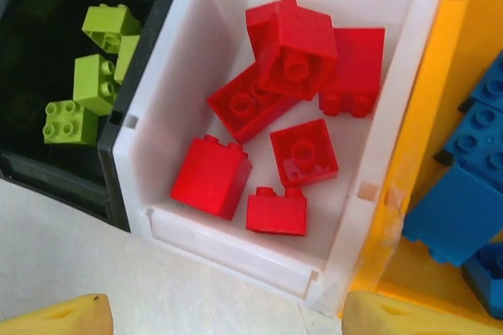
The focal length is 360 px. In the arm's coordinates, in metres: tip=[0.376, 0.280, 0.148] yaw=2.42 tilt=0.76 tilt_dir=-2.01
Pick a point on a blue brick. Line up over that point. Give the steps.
Blue brick: pixel (470, 205)
Going straight down, the gripper lands at: (274, 292)
Gap right in the picture ≈ 0.090 m
Gap up in the picture ≈ 0.037 m
Picture right, in the arm's axes = (cos(yaw), sin(yaw)) = (cos(2.42), sin(2.42)) = (-0.751, 0.661)
Picture up, in the arm's axes = (-sin(yaw), cos(yaw)) = (-0.661, -0.751)
Move = gap right · picture right + gap up · picture up = 0.090 · (-0.751, 0.661) + 0.037 · (-0.661, -0.751) = (-0.092, 0.032) m
Goal = tip + move = (0.376, 0.280) + (-0.092, 0.032) = (0.284, 0.312) m
Length of the move = √((-0.092)² + 0.032²) = 0.097 m
Lined up before the move (within 0.02 m)? 0.097 ≥ 0.02, so no
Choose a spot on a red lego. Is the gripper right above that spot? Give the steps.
Red lego: pixel (211, 180)
Going straight down, the gripper lands at: (274, 292)
Gap right in the picture ≈ -0.032 m
Gap up in the picture ≈ 0.060 m
Picture right, in the arm's axes = (cos(yaw), sin(yaw)) = (cos(2.42), sin(2.42)) = (-0.751, 0.661)
Picture up, in the arm's axes = (-sin(yaw), cos(yaw)) = (-0.661, -0.751)
Move = gap right · picture right + gap up · picture up = -0.032 · (-0.751, 0.661) + 0.060 · (-0.661, -0.751) = (-0.016, -0.066) m
Goal = tip + move = (0.376, 0.280) + (-0.016, -0.066) = (0.360, 0.214) m
Length of the move = √((-0.016)² + (-0.066)²) = 0.068 m
Lined up (within 0.02 m)? 0.068 ≥ 0.02, so no
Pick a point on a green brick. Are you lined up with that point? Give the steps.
Green brick: pixel (71, 123)
Going straight down, the gripper lands at: (274, 292)
Gap right in the picture ≈ -0.136 m
Gap up in the picture ≈ 0.111 m
Picture right, in the arm's axes = (cos(yaw), sin(yaw)) = (cos(2.42), sin(2.42)) = (-0.751, 0.661)
Picture up, in the arm's axes = (-sin(yaw), cos(yaw)) = (-0.661, -0.751)
Move = gap right · picture right + gap up · picture up = -0.136 · (-0.751, 0.661) + 0.111 · (-0.661, -0.751) = (0.029, -0.173) m
Goal = tip + move = (0.376, 0.280) + (0.029, -0.173) = (0.405, 0.107) m
Length of the move = √(0.029² + (-0.173)²) = 0.175 m
Lined up (within 0.02 m)? 0.175 ≥ 0.02, so no
